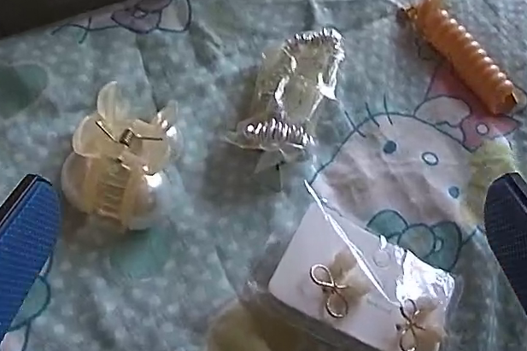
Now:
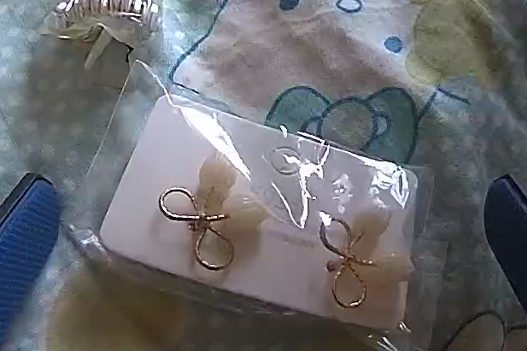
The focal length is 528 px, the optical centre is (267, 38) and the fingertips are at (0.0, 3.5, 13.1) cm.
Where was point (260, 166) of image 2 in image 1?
[368, 259]
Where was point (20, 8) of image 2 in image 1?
[202, 113]
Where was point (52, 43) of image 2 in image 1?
[223, 145]
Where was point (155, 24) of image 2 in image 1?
[309, 152]
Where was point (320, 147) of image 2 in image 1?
[402, 253]
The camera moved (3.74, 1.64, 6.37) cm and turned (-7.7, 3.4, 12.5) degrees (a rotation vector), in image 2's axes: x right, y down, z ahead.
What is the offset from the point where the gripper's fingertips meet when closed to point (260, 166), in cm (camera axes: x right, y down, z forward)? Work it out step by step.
Match in image 1: (368, 259)
Lens distortion: too large to triangulate
Depth by eye ~ 10.8 cm
Right of the camera = (x - centre x) * depth / focal length = (260 - 267) * 10.8 / 528 = -0.1 cm
Down from the camera = (y - centre y) * depth / focal length = (166 - 38) * 10.8 / 528 = 2.6 cm
From the fingertips = (right, down, depth) - fingertips = (-0.1, 2.6, 10.8) - (0.0, 3.5, 13.1) = (-0.1, -0.9, -2.3) cm
Would closing now pinch that exact spot? maybe
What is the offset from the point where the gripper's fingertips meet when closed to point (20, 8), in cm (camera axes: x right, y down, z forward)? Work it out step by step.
Match in image 1: (202, 113)
Lens distortion: too large to triangulate
Depth by eye ~ 13.8 cm
Right of the camera ~ -7.0 cm
Down from the camera ~ -0.8 cm
From the fingertips = (right, down, depth) - fingertips = (-7.0, -0.8, 13.8) - (0.0, 3.5, 13.1) = (-7.0, -4.3, 0.7) cm
Would closing now pinch that exact spot? no
